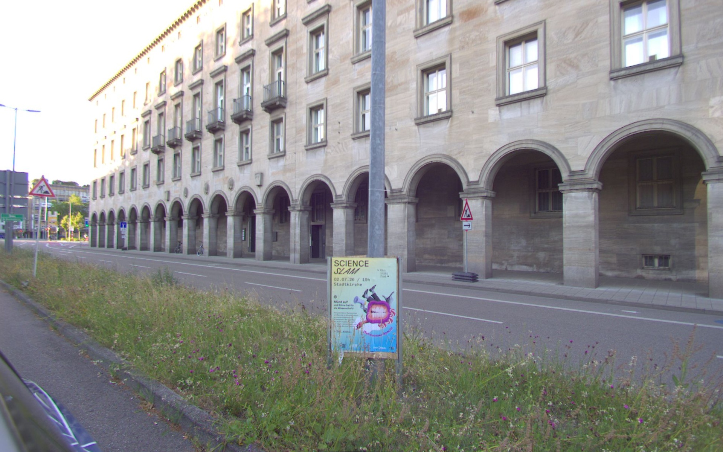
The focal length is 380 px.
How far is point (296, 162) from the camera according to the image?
22.1 metres

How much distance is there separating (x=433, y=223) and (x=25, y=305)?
16410mm

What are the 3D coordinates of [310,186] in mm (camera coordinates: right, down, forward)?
(-2603, -2120, 21581)

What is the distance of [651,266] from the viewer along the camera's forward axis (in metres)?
13.9

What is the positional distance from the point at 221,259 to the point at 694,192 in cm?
2554

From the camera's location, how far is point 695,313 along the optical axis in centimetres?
883

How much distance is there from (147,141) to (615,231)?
40.6 meters

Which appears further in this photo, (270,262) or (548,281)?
(270,262)

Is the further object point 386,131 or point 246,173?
point 246,173

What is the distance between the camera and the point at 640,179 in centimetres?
1424

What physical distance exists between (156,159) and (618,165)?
121 feet

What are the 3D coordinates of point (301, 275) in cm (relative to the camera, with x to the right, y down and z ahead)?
(-252, 228, 1741)

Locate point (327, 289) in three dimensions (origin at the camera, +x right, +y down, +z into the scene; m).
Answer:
(-0.92, 2.00, 11.91)

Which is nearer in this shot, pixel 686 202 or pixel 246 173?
pixel 686 202

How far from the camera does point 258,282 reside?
1367cm

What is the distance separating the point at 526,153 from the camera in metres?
16.7

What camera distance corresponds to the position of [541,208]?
1652 centimetres

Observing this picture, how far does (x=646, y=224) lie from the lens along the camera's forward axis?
45.5 feet

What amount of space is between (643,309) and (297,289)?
928 centimetres

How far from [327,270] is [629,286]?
12044 mm

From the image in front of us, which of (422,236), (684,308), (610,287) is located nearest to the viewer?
(684,308)

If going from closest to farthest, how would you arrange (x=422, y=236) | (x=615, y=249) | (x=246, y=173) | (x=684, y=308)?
(x=684, y=308) → (x=615, y=249) → (x=422, y=236) → (x=246, y=173)

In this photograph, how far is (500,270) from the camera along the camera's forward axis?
17.4 meters
